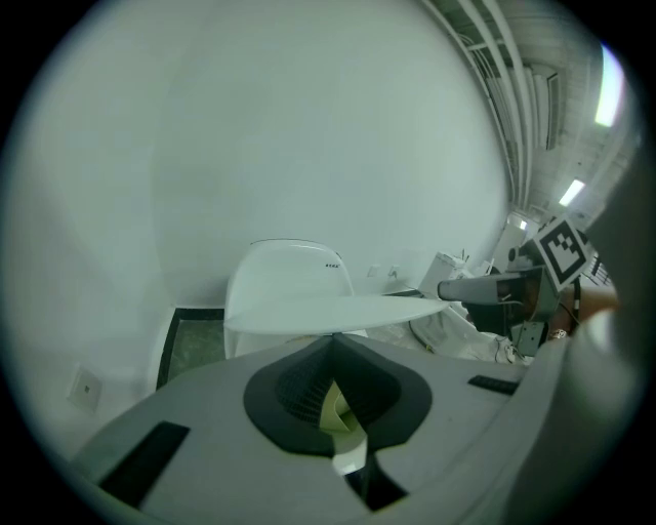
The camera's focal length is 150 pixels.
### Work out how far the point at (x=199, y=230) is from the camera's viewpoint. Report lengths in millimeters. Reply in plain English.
From the lens, the point at (x=199, y=230) is about 506 mm away.

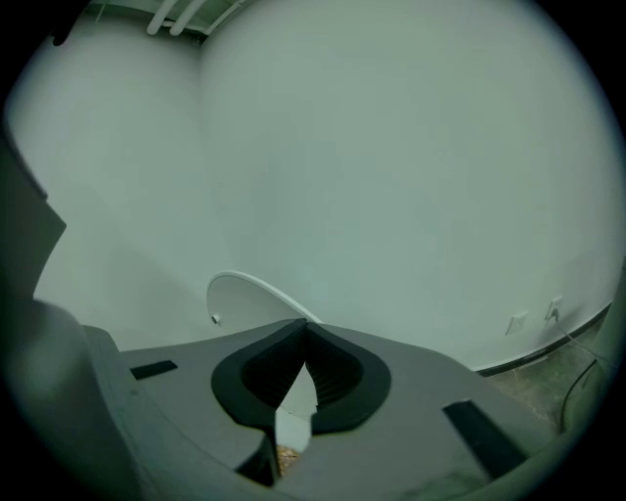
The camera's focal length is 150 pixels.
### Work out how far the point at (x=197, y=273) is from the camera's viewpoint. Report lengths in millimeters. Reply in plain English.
From the lens, the point at (x=197, y=273) is about 557 mm away.

